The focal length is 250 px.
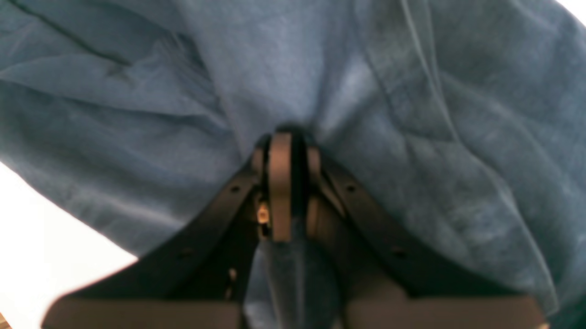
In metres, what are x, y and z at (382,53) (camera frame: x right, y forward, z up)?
(0.039, 0.110, 0.049)

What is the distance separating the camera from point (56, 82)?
12.8 centimetres

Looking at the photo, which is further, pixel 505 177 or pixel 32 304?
pixel 32 304

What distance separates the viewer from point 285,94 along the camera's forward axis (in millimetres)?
111

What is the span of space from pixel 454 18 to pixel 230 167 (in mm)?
122

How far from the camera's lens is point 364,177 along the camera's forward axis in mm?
114

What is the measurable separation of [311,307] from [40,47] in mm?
190

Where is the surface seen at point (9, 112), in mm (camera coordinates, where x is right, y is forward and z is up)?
(-151, 130, 28)

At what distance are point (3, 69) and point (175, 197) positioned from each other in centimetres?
11.6

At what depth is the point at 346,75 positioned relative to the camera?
0.364 feet

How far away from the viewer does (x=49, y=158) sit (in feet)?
0.423

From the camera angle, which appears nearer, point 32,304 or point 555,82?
point 555,82

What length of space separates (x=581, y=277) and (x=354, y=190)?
11.9cm

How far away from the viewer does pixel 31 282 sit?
0.563 feet

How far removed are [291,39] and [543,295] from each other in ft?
0.507

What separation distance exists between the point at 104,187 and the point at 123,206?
0.045ft

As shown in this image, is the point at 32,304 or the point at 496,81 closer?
the point at 496,81

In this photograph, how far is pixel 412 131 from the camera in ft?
0.368

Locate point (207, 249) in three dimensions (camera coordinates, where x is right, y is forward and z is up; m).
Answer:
(-0.020, 0.058, -0.020)

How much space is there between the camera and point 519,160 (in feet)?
0.357

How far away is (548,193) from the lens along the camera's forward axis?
4.24 inches
